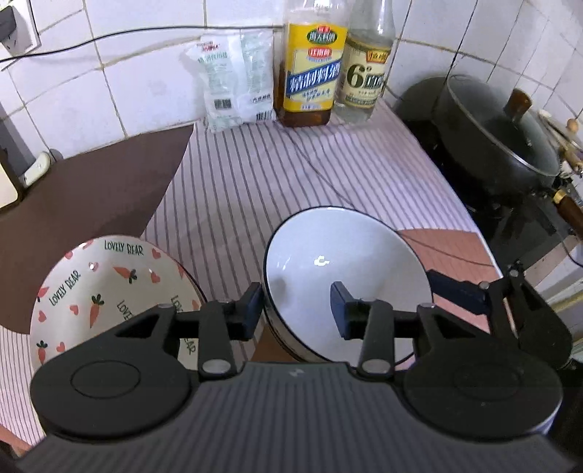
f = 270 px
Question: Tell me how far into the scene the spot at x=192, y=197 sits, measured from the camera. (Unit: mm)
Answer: 310 millimeters.

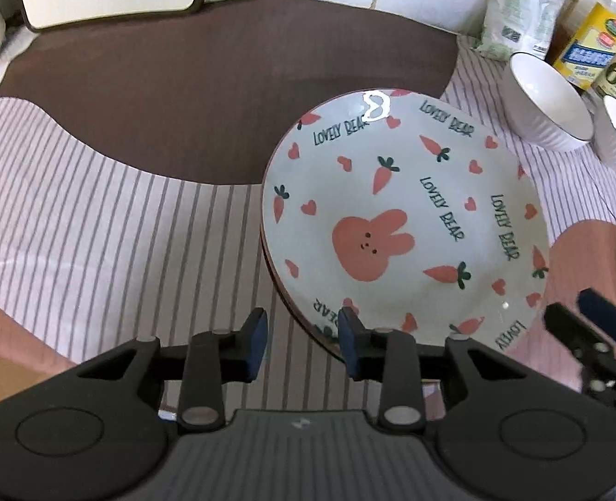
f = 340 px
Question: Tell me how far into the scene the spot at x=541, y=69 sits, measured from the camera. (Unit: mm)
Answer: 285 millimeters.

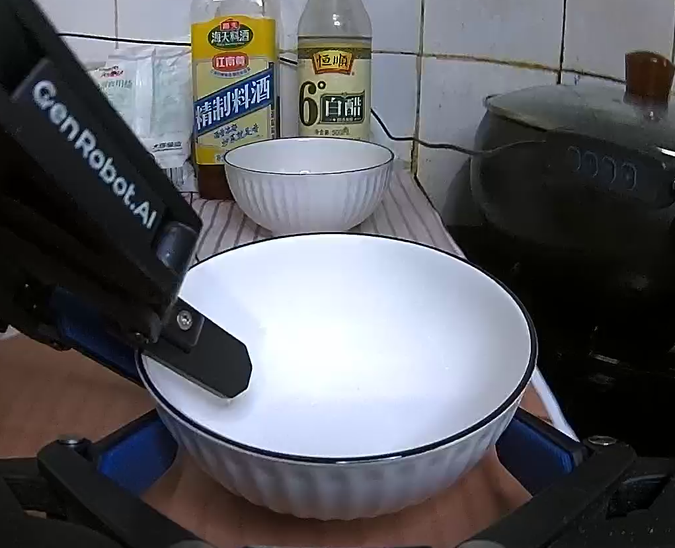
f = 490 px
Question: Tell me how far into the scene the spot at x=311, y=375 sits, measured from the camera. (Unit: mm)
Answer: 171 millimeters.

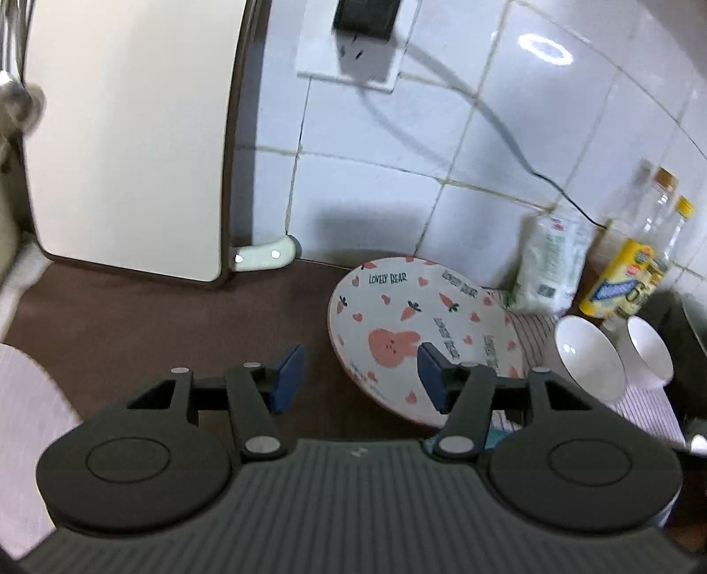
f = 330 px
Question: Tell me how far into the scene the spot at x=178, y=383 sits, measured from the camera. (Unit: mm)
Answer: 82 millimeters.

